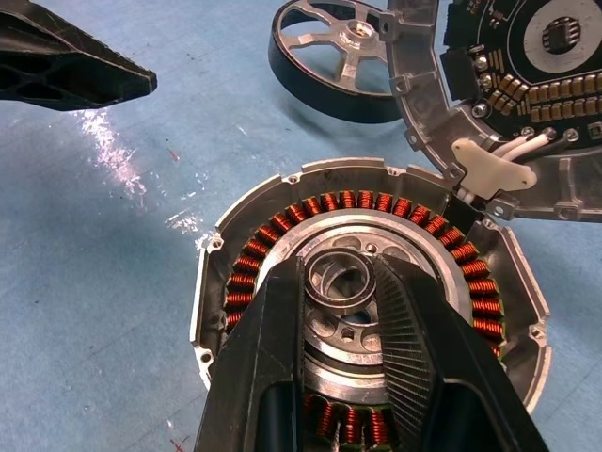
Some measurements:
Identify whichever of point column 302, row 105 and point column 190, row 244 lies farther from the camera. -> Point column 302, row 105
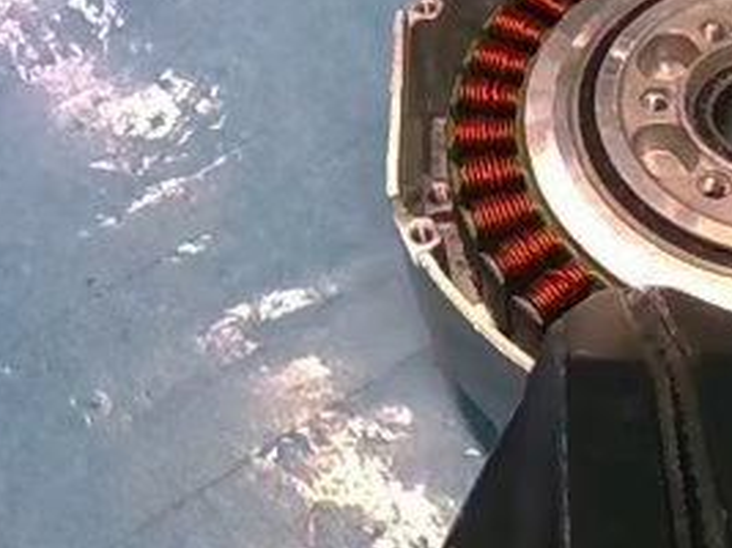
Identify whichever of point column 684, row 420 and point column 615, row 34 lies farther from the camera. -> Point column 615, row 34
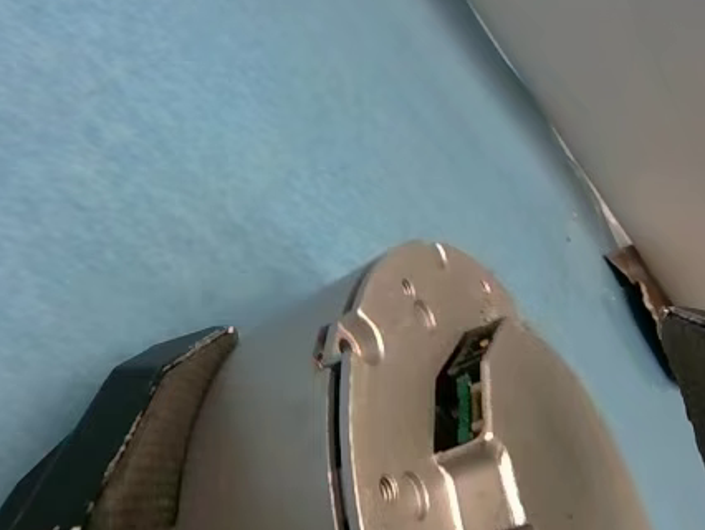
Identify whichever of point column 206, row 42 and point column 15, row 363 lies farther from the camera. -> Point column 206, row 42
